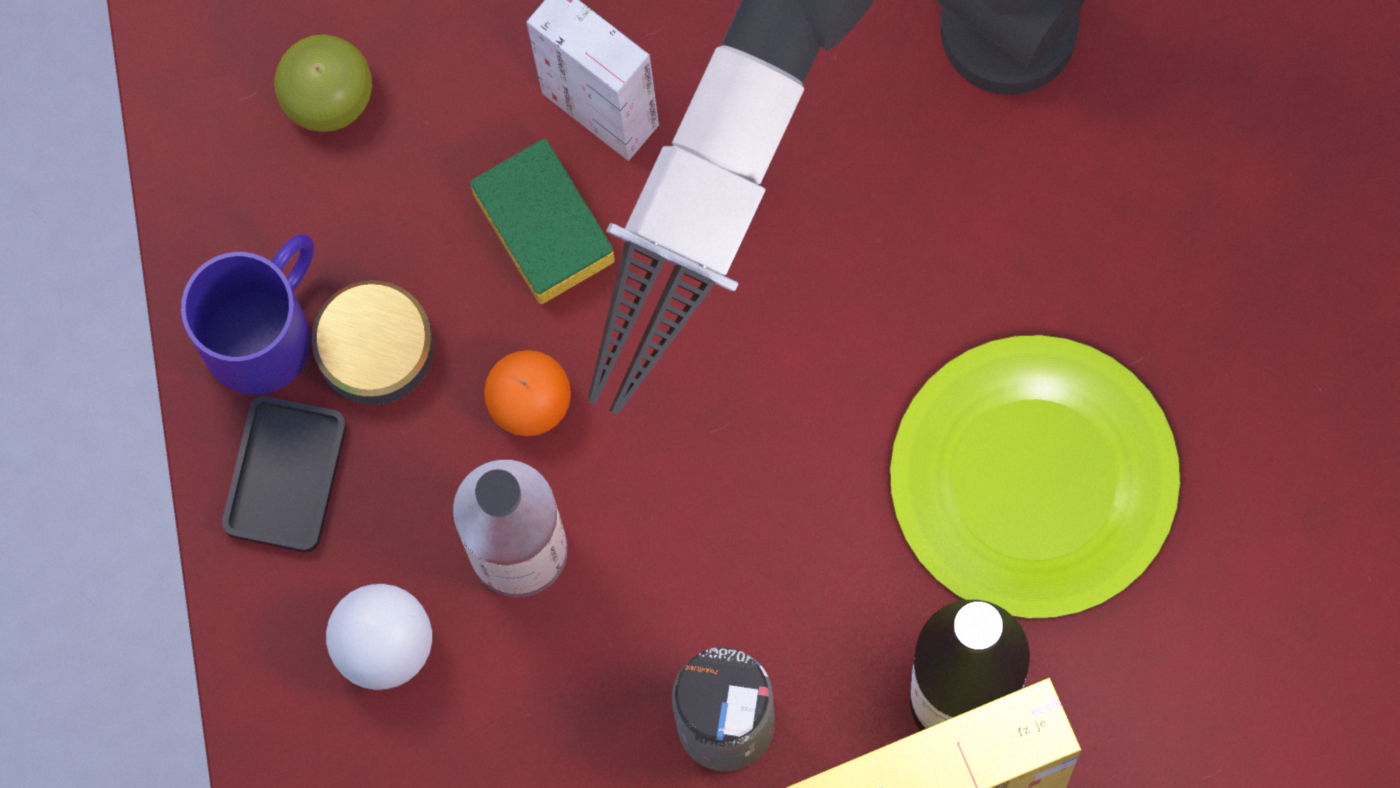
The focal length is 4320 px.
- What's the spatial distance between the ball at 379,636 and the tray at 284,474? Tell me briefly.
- 0.17 m or so.
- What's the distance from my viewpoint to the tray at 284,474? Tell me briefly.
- 3.09 m from the camera.
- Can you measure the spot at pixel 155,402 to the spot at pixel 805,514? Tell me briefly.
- My estimate is 1.17 m.
